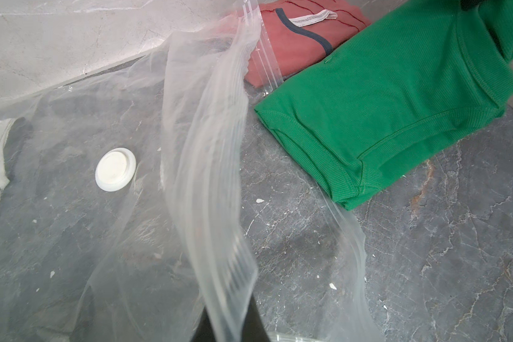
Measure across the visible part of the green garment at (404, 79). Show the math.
Physical span ≈ 15.8 cm
Endpoints: (369, 26), (449, 145)
Span in the image = sqrt((449 - 369)^2 + (145 - 26)^2) = 143 px
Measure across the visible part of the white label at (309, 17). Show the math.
Physical span ≈ 8.8 cm
Endpoints: (292, 22), (335, 12)
Span in the image = sqrt((335 - 292)^2 + (22 - 12)^2) = 44 px
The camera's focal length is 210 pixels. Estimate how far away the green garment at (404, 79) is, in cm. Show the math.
Distance from the camera = focal length * physical span / span in the image = 210 * 15.8 / 143 = 23.2 cm
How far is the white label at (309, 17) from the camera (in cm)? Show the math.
Distance from the camera = focal length * physical span / span in the image = 210 * 8.8 / 44 = 42.0 cm
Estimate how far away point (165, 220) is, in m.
0.240
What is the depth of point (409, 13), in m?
0.234
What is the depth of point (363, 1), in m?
0.484
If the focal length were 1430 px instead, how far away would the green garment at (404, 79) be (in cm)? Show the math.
Distance from the camera = focal length * physical span / span in the image = 1430 * 15.8 / 143 = 158.0 cm
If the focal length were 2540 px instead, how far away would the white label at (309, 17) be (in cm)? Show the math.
Distance from the camera = focal length * physical span / span in the image = 2540 * 8.8 / 44 = 508.0 cm
